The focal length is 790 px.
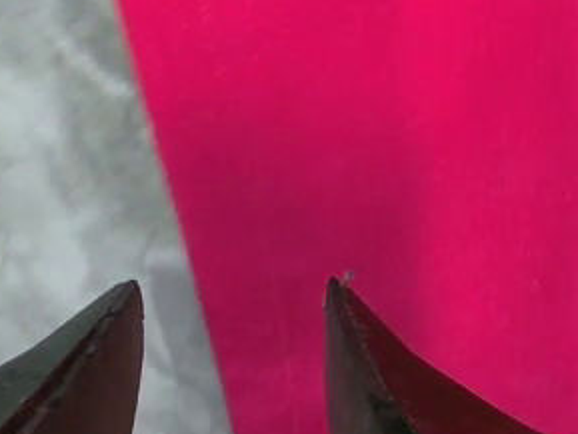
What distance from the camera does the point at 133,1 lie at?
132mm

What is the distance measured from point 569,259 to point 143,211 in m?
0.085

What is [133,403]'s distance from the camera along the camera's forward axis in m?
0.139

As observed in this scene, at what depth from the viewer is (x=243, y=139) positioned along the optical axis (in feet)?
0.472

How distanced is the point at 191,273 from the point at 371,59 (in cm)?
5.7

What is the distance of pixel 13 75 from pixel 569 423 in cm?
13.8

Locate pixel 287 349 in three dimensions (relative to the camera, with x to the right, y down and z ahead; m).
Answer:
(-0.001, 0.028, 0.171)

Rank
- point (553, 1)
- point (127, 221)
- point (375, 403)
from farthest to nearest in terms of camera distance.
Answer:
point (127, 221)
point (553, 1)
point (375, 403)

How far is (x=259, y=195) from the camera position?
150 mm

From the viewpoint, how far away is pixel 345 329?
0.119 meters

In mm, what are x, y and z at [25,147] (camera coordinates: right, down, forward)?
(-49, -13, 145)

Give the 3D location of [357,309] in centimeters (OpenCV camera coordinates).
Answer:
(1.1, 1.5, 12.8)

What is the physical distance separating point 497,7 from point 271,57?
1.53 inches

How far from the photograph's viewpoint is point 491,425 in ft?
0.275

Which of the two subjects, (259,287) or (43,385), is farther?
(259,287)

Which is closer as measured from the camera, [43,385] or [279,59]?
[43,385]

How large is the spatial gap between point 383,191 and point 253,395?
5.9 cm

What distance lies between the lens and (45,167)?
0.484ft

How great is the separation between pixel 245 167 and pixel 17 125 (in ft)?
0.140

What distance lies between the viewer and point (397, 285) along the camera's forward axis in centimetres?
16.1

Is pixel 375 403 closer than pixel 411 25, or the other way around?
pixel 375 403

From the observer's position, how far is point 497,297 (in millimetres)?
163

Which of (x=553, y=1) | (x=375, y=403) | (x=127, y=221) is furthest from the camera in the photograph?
(x=127, y=221)
